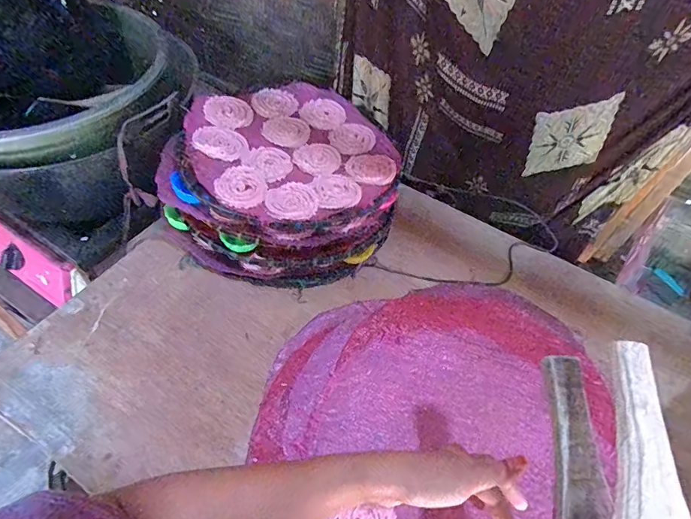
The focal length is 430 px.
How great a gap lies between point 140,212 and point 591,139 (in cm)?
71.0

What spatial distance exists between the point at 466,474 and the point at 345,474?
0.333 ft

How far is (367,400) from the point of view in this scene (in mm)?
526

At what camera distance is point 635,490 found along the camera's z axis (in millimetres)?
259

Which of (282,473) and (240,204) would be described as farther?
(240,204)

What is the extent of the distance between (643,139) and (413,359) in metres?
0.42

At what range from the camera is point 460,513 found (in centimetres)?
46.3

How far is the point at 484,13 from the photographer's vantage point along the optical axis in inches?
22.76

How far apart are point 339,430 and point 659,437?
321 millimetres

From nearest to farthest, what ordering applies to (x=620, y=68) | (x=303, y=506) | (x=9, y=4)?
(x=303, y=506), (x=620, y=68), (x=9, y=4)

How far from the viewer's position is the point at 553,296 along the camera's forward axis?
670 mm

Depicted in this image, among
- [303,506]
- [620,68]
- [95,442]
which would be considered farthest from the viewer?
[620,68]

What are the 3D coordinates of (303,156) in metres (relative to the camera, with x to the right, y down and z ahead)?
(-0.066, -0.158, 0.655)

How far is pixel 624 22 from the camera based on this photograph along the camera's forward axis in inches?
20.27

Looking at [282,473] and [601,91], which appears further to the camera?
[601,91]

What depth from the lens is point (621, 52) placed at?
0.54 metres

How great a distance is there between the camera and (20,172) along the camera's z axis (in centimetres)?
58.4

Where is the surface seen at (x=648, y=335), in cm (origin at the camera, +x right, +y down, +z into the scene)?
(43.8, 11.1, 63.7)

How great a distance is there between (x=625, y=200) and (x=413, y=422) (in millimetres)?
445

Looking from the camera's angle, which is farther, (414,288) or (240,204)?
(414,288)

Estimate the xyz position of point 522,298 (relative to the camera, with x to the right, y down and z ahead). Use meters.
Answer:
(0.268, 0.059, 0.663)

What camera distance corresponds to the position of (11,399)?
0.48m

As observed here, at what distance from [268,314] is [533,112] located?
483 millimetres
